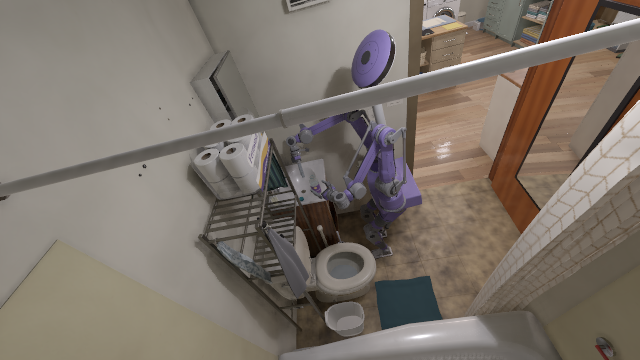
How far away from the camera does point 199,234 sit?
3.054 ft

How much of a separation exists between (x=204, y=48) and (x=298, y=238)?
124.5 centimetres

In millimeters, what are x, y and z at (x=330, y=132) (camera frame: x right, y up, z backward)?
(81, 368, -1875)

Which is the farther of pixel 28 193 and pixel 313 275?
pixel 313 275

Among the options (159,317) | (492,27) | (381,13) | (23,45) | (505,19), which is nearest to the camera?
(23,45)

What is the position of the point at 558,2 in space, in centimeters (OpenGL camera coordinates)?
(140.5, 104.5, -142.4)

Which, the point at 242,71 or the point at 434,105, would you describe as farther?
the point at 434,105

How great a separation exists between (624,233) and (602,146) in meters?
0.424

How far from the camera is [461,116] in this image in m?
3.272

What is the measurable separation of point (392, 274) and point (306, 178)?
1.088 meters

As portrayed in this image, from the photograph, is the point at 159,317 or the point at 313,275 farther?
the point at 313,275

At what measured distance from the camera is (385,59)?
1.009m

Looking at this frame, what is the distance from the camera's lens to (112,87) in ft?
2.379

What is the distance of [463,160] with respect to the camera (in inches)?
107.50

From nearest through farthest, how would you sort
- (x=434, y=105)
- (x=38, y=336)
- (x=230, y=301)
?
(x=38, y=336) → (x=230, y=301) → (x=434, y=105)

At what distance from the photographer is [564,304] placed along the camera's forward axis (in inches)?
44.36

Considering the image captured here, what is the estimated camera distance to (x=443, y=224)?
2.250m

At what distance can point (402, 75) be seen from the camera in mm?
1594

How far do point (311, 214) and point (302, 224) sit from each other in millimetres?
148

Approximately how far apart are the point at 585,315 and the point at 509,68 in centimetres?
131.9

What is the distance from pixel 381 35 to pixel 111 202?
3.715 feet

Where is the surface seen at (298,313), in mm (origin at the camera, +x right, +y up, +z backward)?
(-177, -1100, -1992)

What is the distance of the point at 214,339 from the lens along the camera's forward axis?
945 millimetres
